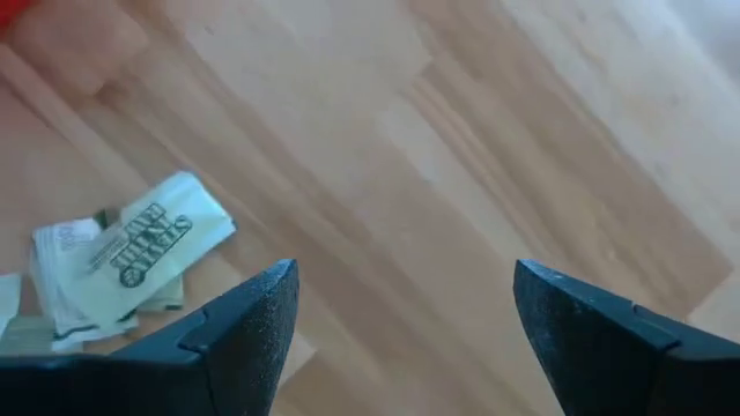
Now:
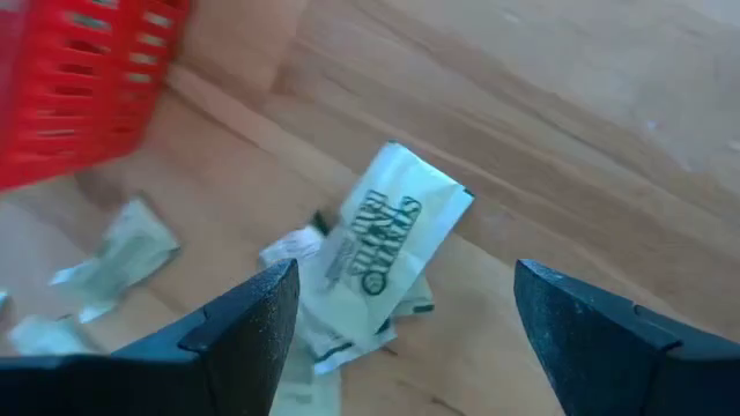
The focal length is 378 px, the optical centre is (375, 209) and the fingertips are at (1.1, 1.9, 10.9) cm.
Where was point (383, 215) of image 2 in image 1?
[158, 225]
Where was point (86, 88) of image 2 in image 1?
out of view
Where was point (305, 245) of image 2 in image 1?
[80, 234]
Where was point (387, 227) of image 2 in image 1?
[159, 235]
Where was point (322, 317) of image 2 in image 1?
[72, 298]
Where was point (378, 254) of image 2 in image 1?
[143, 255]
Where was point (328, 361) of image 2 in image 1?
[68, 339]
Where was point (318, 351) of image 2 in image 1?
[59, 329]
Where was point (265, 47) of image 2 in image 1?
[98, 60]
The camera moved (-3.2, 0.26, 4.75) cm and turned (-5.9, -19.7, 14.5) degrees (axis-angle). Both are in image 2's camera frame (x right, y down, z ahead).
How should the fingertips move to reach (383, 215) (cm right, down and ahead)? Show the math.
In image 1: (158, 225)
Lens distortion: small
Without the rotation = (158, 225) rotated by (5.9, 19.7, -14.5) degrees = (311, 219)
Parallax in x = 311 - 383 = -72 px
Pixels from centre = 311 - 375 = -64 px
Depth = (focal length × move right - pixels from centre × move ahead) / parallax = (378 × (-3.2) - (-64) × 4.75) / (-72) = (-1209.6 - (-304)) / (-72) = -905.6 / (-72) = 12.6 cm
Right of the camera = (x - centre x) × depth / focal length = (383 - 375) × 12.6 / 378 = 0.3 cm
Down from the camera = (y - centre y) × depth / focal length = (215 - 209) × 12.6 / 378 = 0.2 cm
From the fingertips = (right, down, depth) - fingertips = (0.3, 0.2, 12.6) - (1.1, 1.9, 10.9) = (-0.8, -1.7, 1.7) cm
Would closing now pinch that exact spot? no
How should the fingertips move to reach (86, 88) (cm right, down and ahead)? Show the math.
In image 1: out of view, so can't triangulate
Depth ≈ 11.3 cm
Right of the camera ≈ -8.8 cm
Down from the camera ≈ -3.7 cm
From the fingertips = (right, down, depth) - fingertips = (-8.8, -3.7, 11.3) - (1.1, 1.9, 10.9) = (-9.9, -5.6, 0.4) cm
Would closing now pinch that exact spot? no
